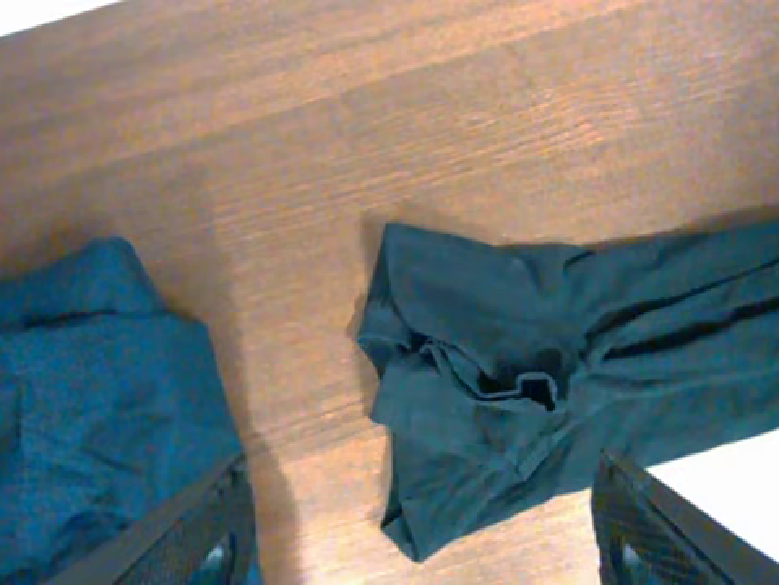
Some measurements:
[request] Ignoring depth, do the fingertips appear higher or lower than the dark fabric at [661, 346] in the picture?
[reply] lower
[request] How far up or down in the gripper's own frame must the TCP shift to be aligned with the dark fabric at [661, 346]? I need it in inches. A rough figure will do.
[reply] down: 5 inches
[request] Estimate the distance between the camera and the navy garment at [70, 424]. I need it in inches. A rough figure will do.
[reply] about 15 inches
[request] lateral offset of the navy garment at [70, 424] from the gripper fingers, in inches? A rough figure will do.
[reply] left: 10 inches
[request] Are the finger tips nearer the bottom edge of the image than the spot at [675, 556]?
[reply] no
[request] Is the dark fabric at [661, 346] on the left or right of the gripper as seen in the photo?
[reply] right
